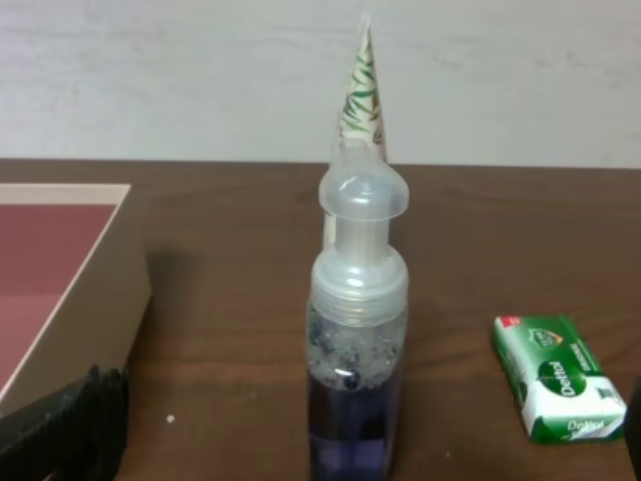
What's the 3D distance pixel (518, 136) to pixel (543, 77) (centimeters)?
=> 7.5 cm
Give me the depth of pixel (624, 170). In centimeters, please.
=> 62.1 cm
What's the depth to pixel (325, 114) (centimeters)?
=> 58.5 cm
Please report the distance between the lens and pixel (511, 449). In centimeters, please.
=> 27.8 cm
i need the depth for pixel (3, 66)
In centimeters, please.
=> 55.5 cm
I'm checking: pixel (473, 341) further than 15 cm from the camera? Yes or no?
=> Yes
